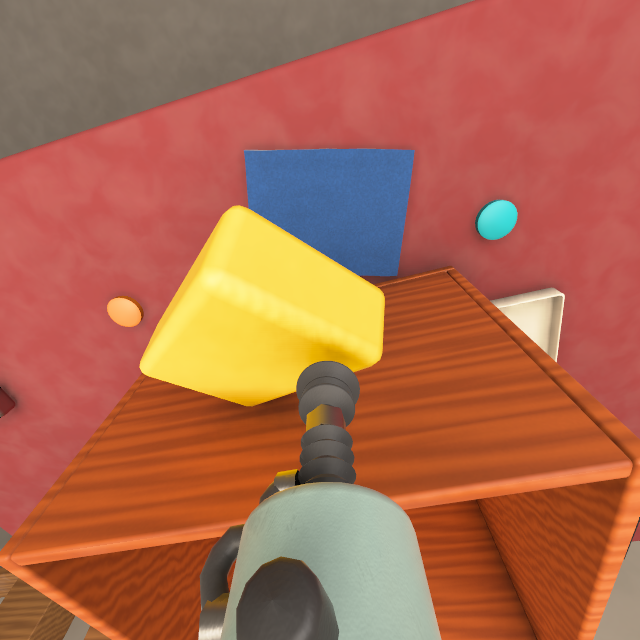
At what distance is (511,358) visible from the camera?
0.755ft

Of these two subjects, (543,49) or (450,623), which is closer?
(543,49)

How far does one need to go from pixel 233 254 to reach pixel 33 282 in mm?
450

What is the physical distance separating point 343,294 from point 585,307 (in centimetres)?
44.3

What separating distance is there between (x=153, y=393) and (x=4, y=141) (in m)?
1.234

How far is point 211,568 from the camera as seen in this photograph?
2.84 inches

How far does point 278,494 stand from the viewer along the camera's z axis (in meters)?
0.066

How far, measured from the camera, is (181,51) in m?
0.880

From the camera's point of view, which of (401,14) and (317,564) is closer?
(317,564)

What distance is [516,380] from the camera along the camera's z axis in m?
0.212

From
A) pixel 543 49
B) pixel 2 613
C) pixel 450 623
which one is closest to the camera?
pixel 543 49

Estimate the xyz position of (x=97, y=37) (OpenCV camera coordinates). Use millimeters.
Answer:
(-611, -776, 867)

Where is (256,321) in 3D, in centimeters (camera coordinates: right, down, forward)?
(-2.5, 0.1, 12.5)

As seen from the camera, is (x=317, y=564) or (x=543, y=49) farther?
(x=543, y=49)

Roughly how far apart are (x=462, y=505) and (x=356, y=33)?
44.85 inches

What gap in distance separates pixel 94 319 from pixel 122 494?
30.5 centimetres

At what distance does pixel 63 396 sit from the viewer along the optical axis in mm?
503

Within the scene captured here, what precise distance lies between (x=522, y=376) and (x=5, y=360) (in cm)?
65.7

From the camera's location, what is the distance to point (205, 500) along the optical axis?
0.641 ft

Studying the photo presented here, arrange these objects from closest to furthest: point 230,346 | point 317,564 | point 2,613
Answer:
point 317,564 → point 230,346 → point 2,613

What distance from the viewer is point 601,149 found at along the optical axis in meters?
0.332

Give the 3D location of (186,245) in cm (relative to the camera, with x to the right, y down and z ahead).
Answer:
(-16.3, -9.1, 38.4)

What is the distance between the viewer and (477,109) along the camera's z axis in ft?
1.037
